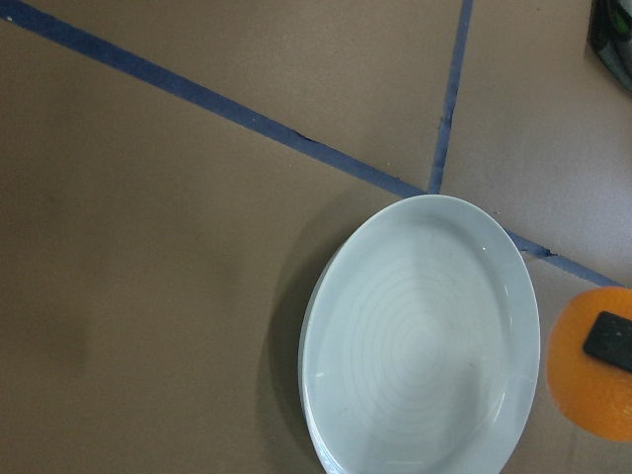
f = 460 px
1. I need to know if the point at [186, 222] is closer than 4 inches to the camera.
Nope.
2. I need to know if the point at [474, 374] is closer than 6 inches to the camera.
Nope.
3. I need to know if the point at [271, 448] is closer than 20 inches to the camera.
Yep.
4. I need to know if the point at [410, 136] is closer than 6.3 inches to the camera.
Nope.
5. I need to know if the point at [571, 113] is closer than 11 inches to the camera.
Nope.
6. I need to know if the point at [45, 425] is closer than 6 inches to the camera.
Nope.
